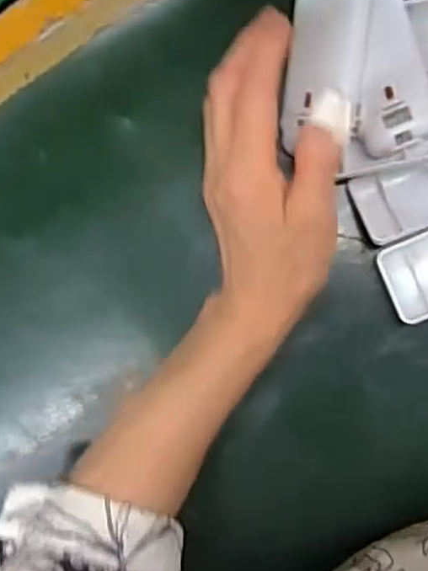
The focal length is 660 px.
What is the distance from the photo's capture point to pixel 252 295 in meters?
0.31

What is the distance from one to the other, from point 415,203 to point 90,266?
0.19 meters

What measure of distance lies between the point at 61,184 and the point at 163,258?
0.07 m

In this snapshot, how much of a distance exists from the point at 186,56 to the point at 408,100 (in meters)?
0.13

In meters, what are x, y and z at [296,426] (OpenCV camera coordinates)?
(0.051, 0.086, 0.394)

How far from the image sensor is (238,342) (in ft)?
1.04

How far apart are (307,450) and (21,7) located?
12.14 inches

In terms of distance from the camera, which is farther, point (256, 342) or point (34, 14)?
point (34, 14)

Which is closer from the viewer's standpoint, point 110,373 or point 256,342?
point 256,342

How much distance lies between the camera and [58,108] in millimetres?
390

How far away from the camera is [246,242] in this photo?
1.006 feet

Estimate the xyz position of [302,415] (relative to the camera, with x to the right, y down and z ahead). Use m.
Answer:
(0.054, 0.079, 0.393)

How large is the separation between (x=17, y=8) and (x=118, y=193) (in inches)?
4.63

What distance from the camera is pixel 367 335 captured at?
1.267 feet

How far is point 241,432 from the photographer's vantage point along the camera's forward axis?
399mm

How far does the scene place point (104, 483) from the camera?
32.3 centimetres

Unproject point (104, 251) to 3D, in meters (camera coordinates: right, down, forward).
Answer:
(-0.065, -0.020, 0.403)

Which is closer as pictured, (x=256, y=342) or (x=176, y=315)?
(x=256, y=342)

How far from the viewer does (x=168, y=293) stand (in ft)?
1.34

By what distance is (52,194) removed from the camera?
395 millimetres

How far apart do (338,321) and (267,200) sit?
0.12m
